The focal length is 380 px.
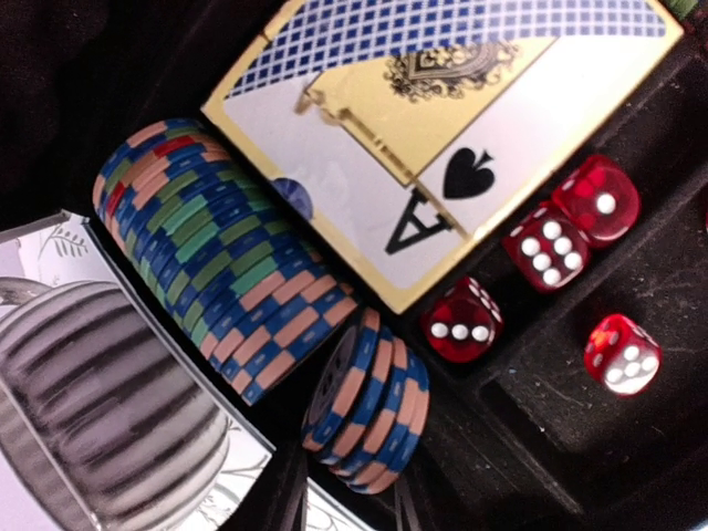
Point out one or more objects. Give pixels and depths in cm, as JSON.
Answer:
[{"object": "boxed card deck", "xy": [431, 133], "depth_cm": 6.8}]

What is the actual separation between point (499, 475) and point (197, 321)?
0.329ft

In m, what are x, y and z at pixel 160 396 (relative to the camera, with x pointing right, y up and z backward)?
(-0.055, -0.039, -0.096)

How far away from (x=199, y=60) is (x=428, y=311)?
0.263 ft

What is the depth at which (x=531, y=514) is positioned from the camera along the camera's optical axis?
0.098 meters

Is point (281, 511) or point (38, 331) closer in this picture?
point (281, 511)

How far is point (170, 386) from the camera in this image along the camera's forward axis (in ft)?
0.328

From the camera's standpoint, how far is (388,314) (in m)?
0.088

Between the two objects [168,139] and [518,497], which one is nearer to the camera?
[168,139]

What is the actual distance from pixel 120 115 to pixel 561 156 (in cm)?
10.2

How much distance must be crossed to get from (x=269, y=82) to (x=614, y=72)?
2.84 inches

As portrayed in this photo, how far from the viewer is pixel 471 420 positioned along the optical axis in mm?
97

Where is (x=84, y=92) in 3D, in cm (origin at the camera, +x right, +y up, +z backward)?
(-6.9, 4.4, -7.5)

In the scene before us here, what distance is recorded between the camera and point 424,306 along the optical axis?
0.088 meters

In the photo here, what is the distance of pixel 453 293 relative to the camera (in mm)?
86

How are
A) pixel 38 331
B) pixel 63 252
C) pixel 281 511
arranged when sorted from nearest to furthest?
pixel 281 511 → pixel 38 331 → pixel 63 252

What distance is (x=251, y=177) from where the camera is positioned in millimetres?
86

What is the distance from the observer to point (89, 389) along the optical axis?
81 mm
